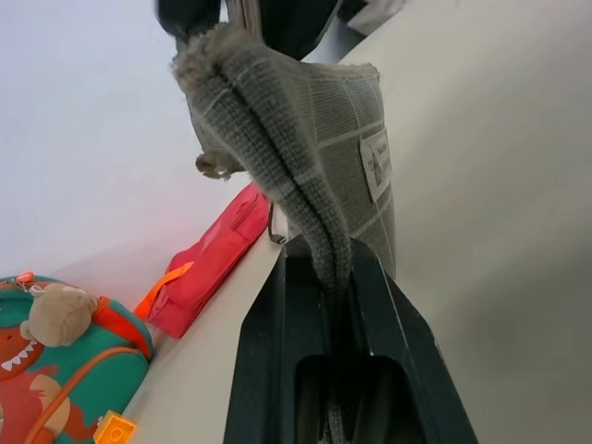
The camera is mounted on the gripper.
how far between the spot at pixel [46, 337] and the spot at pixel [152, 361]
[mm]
139 millimetres
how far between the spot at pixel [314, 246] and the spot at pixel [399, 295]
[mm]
18 millimetres
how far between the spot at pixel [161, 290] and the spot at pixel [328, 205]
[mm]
479 millimetres
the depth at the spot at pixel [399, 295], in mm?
67 millimetres
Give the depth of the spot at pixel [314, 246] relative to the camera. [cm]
6.6 centimetres
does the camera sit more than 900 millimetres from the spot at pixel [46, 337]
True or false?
false
